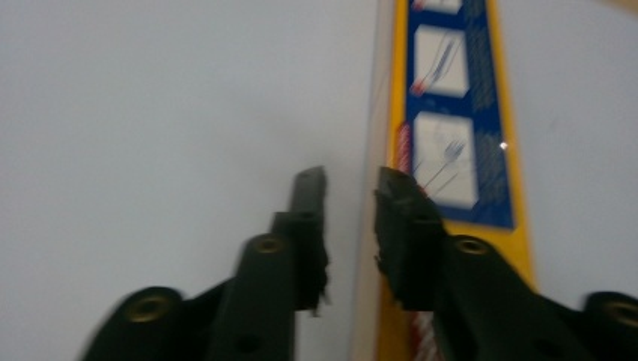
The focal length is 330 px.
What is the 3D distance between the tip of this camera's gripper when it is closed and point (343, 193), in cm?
6.6

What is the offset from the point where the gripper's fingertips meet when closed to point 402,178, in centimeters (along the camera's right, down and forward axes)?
(1.5, -0.7, -1.9)

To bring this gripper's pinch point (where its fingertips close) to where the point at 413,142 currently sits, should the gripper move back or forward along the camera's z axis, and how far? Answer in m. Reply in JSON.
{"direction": "forward", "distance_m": 0.036}

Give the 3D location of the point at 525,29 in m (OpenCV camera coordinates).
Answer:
(0.152, -0.110, 0.237)

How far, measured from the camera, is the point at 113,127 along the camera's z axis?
0.187 metres

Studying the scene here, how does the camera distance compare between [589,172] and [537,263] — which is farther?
[589,172]

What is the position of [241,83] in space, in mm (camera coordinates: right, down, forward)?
(-48, -61, 205)

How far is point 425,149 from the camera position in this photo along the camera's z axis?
14.7cm

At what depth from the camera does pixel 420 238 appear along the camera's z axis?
0.244ft

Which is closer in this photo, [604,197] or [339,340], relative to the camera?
[339,340]

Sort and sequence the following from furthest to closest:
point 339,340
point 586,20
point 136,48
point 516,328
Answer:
point 586,20, point 136,48, point 339,340, point 516,328

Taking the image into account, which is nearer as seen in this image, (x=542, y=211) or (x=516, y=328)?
(x=516, y=328)

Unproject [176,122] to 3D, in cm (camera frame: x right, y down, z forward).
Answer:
(-8.3, -3.4, 19.1)

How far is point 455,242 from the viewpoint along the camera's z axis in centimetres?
7.1

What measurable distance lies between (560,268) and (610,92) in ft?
0.443

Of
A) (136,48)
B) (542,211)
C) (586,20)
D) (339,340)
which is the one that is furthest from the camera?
(586,20)

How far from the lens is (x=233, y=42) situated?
0.219m

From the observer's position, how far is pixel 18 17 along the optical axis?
8.59 inches

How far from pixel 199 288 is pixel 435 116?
0.141 m

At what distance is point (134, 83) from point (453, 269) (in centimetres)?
21.1

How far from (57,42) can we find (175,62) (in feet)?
0.257

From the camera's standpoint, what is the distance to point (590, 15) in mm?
246

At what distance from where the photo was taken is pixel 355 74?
0.697 feet

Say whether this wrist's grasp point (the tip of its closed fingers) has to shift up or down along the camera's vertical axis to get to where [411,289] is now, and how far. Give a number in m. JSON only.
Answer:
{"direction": "down", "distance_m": 0.019}

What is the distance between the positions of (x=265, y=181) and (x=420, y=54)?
0.109 m

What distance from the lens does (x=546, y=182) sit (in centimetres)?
18.6

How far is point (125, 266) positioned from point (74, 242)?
3.0 cm
